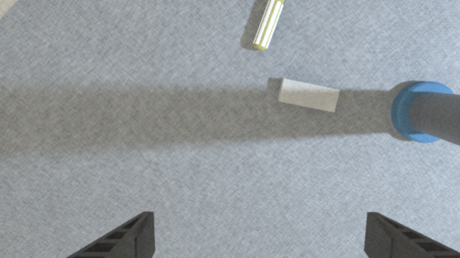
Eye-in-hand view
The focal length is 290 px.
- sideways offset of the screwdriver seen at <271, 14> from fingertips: right by 3.4cm
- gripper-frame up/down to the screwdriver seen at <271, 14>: up by 13.9cm
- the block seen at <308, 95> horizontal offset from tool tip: right by 8.8cm
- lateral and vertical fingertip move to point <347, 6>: right by 14.4cm, up by 15.4cm
